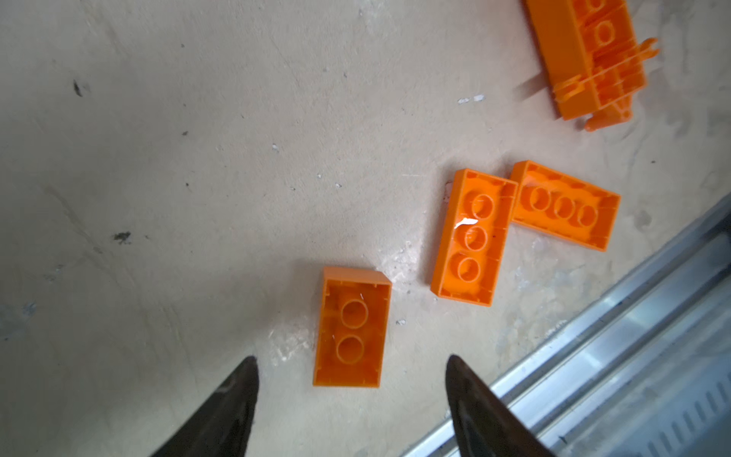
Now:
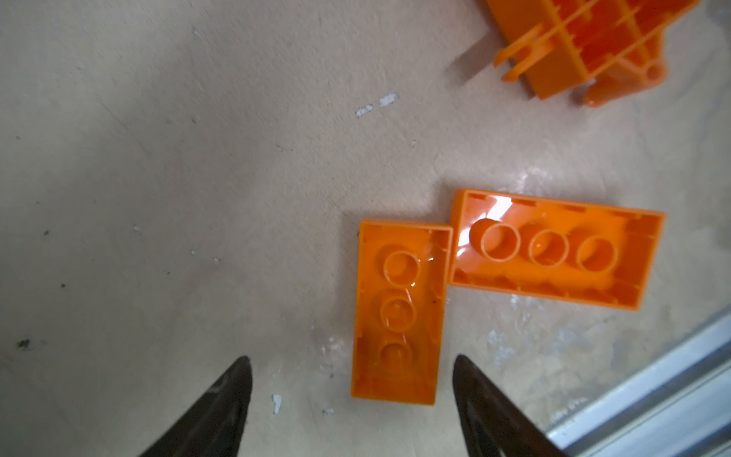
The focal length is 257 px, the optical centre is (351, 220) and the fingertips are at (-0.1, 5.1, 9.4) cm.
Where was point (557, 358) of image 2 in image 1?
[553, 290]
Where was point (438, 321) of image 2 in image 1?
[501, 245]
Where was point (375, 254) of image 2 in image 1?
[465, 194]
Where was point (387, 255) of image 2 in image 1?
[475, 196]
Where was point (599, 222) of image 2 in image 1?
[587, 199]
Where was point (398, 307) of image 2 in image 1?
[476, 234]
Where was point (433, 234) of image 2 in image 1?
[504, 186]
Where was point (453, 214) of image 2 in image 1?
[516, 176]
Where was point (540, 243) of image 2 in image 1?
[558, 205]
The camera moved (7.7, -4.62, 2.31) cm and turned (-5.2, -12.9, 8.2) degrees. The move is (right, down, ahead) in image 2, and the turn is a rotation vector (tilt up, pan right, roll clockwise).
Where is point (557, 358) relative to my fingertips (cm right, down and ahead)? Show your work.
Match in image 1: (553, 290)
Lens distortion: small
Corrected for the turn = (553, 290) rotated by (5.2, 12.9, -8.2) degrees = (673, 239)
Shift in y = 239 − 358 = -119 px
Pixels from centre = 239 − 220 = 19 px
Depth = (focal length × move down − pixels from centre × move ahead) / shift = (257 × (-4.62) − 19 × 2.31) / (-119) = (-1187.34 − 43.89) / (-119) = -1231.23 / (-119) = 10.3 cm
Right of the camera ≈ 8.3 cm
Down from the camera ≈ 5.2 cm
Offset = (right, down, depth) − fingertips = (8.3, 5.2, 10.3) − (-0.1, 5.1, 9.4) = (8.4, 0.1, 0.9) cm
Would closing now pinch that exact spot? no
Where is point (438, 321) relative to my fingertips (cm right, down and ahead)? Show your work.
Match in image 1: (501, 245)
Lens distortion: small
Corrected for the turn = (501, 245) rotated by (5.2, 12.9, -8.2) degrees = (592, 194)
Shift in x = 592 − 438 = 154 px
Pixels from centre = 592 − 351 = 241 px
Depth = (focal length × move right − pixels from centre × move ahead) / shift = (257 × 7.7 − 241 × 2.31) / 154 = (1978.9 − 556.71) / 154 = 1422.19 / 154 = 9.2 cm
Right of the camera ≈ 3.2 cm
Down from the camera ≈ 3.4 cm
Offset = (right, down, depth) − fingertips = (3.2, 3.4, 9.2) − (-0.1, 5.1, 9.4) = (3.3, -1.7, -0.2) cm
Would closing now pinch that exact spot? maybe
